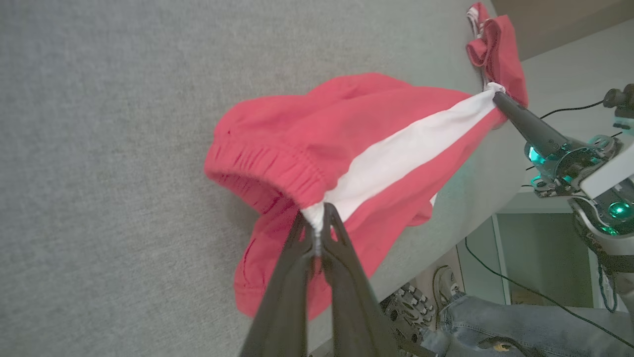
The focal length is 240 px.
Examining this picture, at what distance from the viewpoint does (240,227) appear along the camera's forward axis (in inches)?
6.47

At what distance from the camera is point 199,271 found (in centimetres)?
15.1

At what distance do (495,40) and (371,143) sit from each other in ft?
1.155

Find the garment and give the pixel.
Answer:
[346, 149]

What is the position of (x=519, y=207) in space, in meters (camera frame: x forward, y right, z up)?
(0.856, 0.733, -0.068)

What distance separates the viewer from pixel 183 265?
0.477 feet

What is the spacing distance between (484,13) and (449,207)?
0.347 metres

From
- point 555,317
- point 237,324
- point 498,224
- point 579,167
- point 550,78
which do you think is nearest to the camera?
point 237,324

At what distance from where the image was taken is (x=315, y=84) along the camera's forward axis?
0.199 meters

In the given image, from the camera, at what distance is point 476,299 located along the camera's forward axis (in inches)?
32.06

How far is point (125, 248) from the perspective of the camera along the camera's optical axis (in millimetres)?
129

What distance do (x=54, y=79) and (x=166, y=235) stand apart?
0.097 m

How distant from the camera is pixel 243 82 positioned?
0.166 m

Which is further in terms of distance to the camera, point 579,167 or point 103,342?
point 579,167

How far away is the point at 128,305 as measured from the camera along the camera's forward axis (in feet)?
0.427

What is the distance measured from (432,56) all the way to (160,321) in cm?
38.2

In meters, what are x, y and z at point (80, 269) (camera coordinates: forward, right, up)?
(0.118, -0.121, -0.041)

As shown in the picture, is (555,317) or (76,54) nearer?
(76,54)
